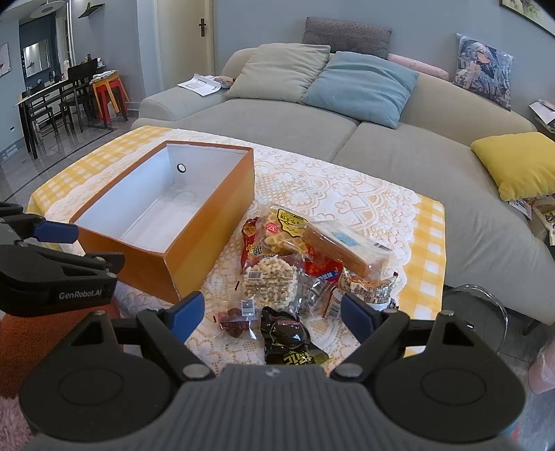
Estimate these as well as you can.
[INFO] the spot at (269,82) distance from the spot at (62,130) (cm): 342.2
[INFO] the spot at (144,202) depth from viewpoint (cm): 50.6
[INFO] the spot at (269,82) distance to camera (cm): 109.9
